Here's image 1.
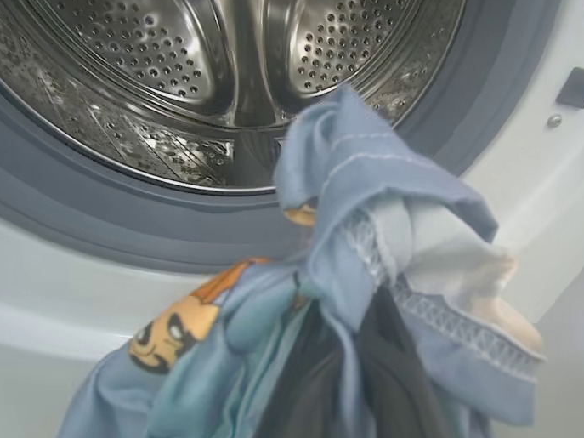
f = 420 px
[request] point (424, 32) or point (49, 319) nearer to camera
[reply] point (49, 319)
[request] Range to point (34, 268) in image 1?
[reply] Estimated at 27.5 cm.
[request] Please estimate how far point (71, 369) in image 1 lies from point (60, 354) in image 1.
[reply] Around 1.7 cm.
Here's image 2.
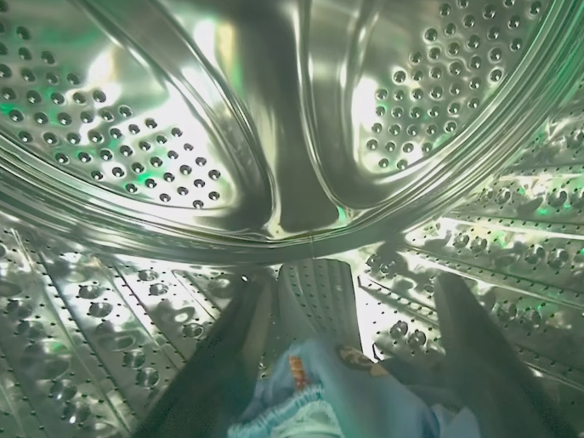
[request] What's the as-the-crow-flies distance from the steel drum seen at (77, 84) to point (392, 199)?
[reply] Just about 26.1 cm.
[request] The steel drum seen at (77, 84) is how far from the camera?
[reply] Approximately 32.1 cm.
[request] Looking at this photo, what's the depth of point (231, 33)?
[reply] Estimated at 27.7 cm.
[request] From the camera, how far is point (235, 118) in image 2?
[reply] Close to 32.2 cm.
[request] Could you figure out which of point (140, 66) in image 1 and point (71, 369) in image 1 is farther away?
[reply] Point (140, 66) in image 1 is deeper.
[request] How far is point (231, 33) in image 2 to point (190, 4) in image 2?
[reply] Straight line: 2.9 cm.
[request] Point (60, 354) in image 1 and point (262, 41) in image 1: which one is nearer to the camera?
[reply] Closer: point (60, 354) in image 1
